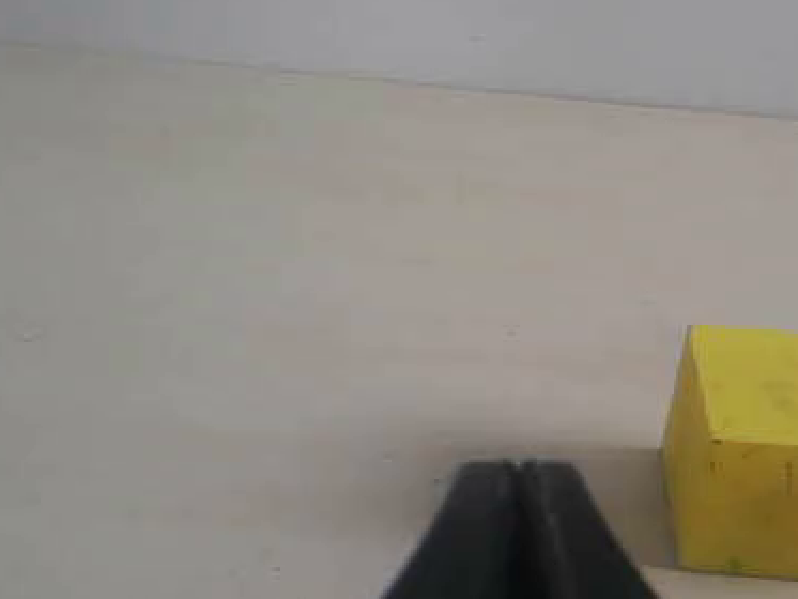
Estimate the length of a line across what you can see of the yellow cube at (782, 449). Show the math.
Real size: about 8.4 cm
Edges: (769, 579), (795, 334)
Size in pixels = sqrt((795 - 769)^2 + (579 - 334)^2) = 246 px
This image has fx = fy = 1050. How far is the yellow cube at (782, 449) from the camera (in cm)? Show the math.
Depth = focal length * real size / size in pixels = 1050 * 8.4 / 246 = 35.9 cm
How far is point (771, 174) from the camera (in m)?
0.60
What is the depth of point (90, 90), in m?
0.62
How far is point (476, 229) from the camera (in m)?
0.53
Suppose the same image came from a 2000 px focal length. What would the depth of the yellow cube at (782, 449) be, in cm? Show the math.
Depth = focal length * real size / size in pixels = 2000 * 8.4 / 246 = 68.3 cm
